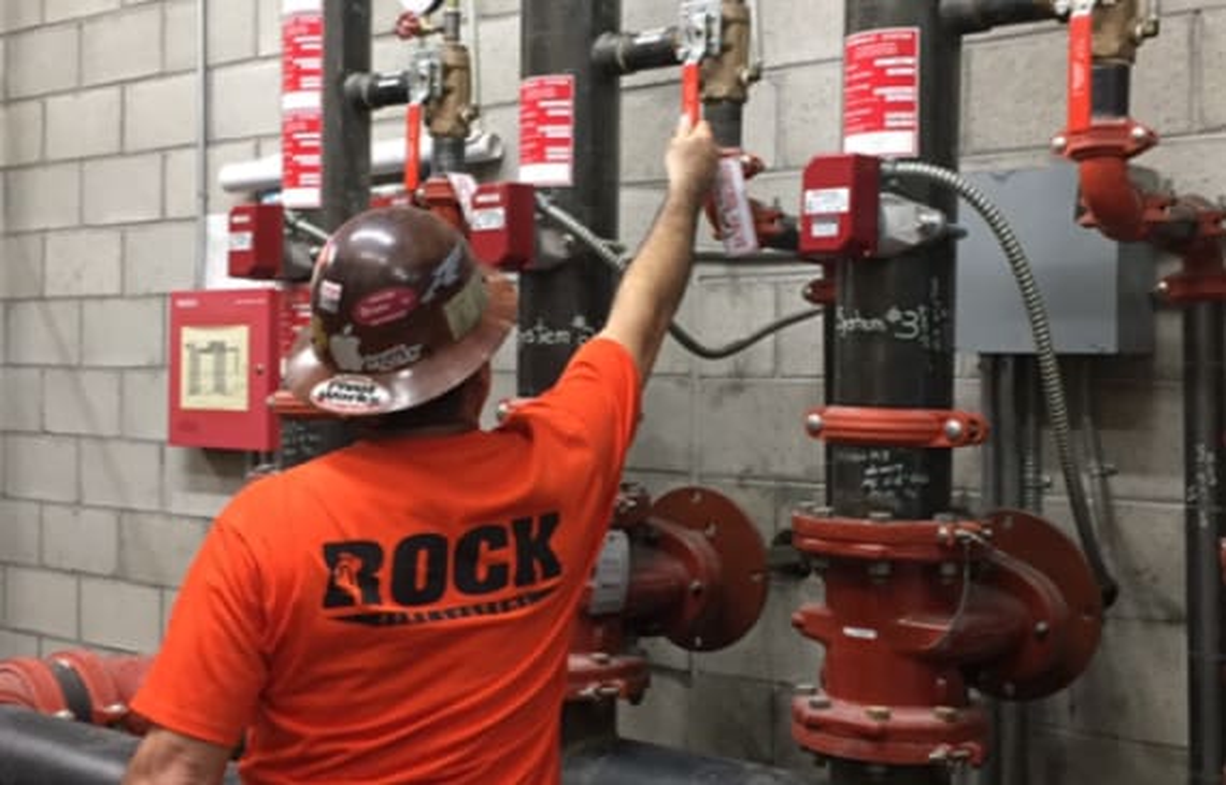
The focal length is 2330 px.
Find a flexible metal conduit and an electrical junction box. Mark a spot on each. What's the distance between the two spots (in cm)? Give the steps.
Flexible metal conduit: pixel (1042, 351), depth ~ 326.7 cm
Electrical junction box: pixel (1061, 272), depth ~ 354.1 cm
Difference across the image ~ 14.9 cm
Depth difference = 354.1 - 326.7 = 27.4 cm
Distance = sqrt(difference across the image**2 + depth difference**2) = sqrt(14.9**2 + 27.4**2) = 31.2 cm
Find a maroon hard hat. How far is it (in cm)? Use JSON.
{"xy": [396, 315], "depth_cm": 269.4}
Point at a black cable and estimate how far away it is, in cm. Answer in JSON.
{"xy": [674, 325], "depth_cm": 367.9}
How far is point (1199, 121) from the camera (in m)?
3.520
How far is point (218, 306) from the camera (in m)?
4.962
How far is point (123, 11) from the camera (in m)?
5.292
